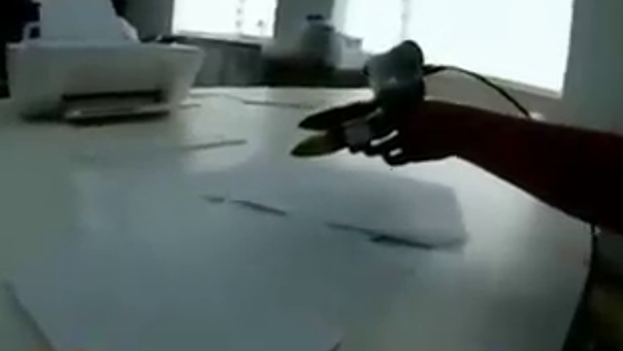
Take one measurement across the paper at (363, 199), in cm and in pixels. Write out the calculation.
Physical size ≈ 31.9 cm
Edge pixels: (219, 171), (460, 219)
Size in the image = √((460 - 219)² + (219 - 171)²) = 246 px
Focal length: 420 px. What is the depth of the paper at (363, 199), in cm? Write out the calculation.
Depth = focal length × physical size / size in the image = 420 × 31.9 / 246 = 54.5 cm
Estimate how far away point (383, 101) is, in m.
0.498
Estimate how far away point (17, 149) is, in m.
0.553
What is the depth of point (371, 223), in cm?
44.6
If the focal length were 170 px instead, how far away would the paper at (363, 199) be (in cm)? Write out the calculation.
Depth = focal length × physical size / size in the image = 170 × 31.9 / 246 = 22.0 cm
